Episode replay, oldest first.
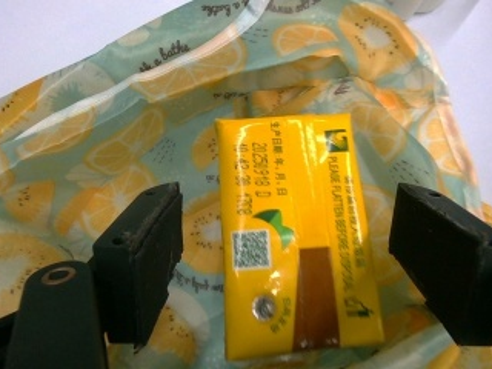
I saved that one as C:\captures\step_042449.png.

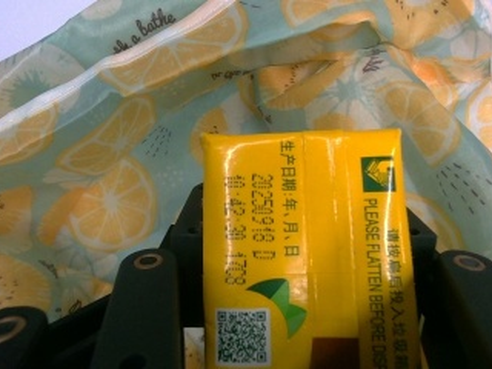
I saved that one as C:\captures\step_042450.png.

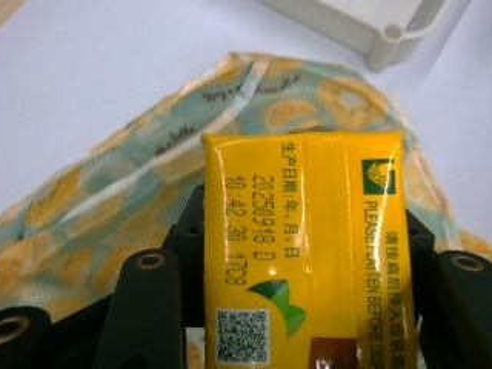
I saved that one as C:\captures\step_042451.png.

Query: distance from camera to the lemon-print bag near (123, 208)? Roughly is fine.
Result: About 17 cm
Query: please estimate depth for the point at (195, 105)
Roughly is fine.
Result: About 19 cm
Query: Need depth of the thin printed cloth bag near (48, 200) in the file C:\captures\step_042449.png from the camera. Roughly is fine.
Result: About 18 cm
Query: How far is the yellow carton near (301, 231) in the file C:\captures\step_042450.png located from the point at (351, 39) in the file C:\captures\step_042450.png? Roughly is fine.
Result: About 10 cm
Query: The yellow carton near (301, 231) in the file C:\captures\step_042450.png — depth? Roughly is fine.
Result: About 5 cm
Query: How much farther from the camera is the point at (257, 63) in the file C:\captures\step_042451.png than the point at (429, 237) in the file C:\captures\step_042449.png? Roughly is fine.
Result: 11 cm
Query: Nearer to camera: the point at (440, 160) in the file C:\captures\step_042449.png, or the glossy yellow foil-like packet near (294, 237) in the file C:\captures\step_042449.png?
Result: The glossy yellow foil-like packet near (294, 237) in the file C:\captures\step_042449.png
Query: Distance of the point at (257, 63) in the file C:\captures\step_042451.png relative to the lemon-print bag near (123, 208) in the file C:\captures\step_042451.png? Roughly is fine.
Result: About 11 cm
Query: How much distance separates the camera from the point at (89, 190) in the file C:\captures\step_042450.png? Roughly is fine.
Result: About 17 cm
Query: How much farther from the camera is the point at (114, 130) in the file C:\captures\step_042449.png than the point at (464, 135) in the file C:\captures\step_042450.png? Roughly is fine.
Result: 4 cm
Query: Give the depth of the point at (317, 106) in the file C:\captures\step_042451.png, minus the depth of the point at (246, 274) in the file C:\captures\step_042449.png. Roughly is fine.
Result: 11 cm
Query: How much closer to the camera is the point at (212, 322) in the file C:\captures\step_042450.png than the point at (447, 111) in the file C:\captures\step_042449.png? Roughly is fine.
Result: 12 cm
